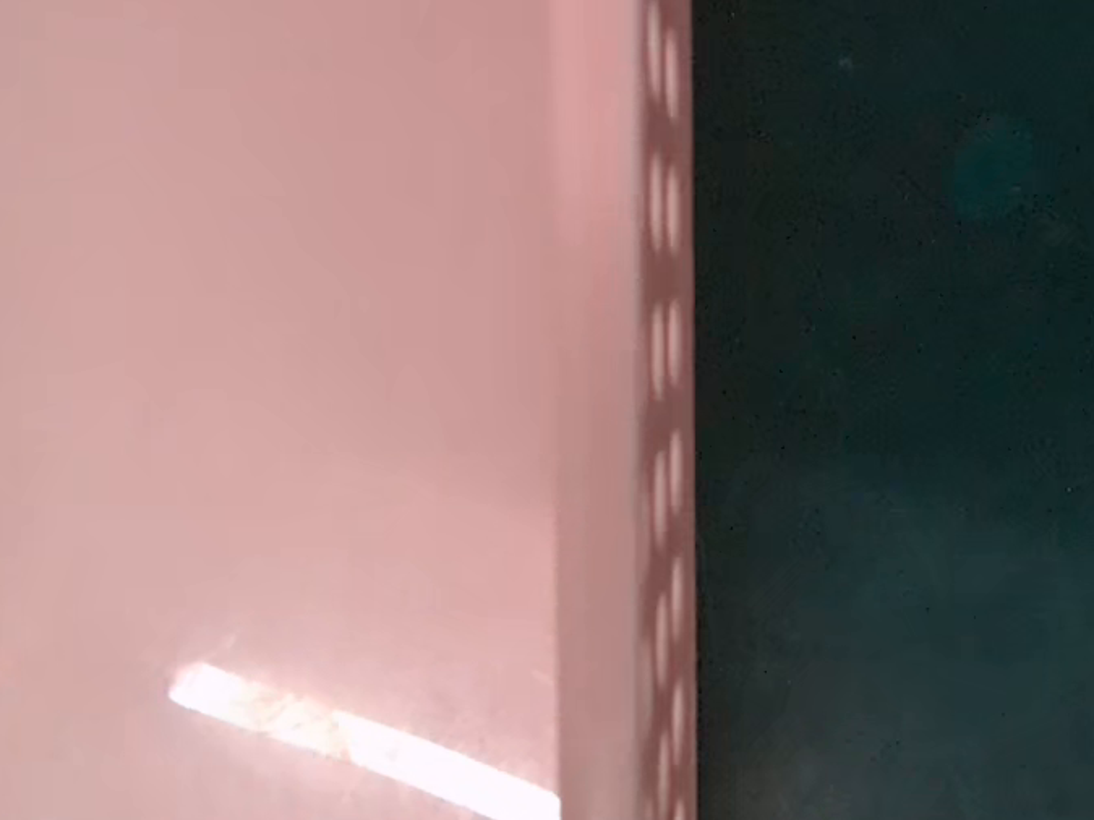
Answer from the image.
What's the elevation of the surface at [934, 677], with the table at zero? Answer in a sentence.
Relative to the table, the height of the surface at [934, 677] is 0.000 meters.
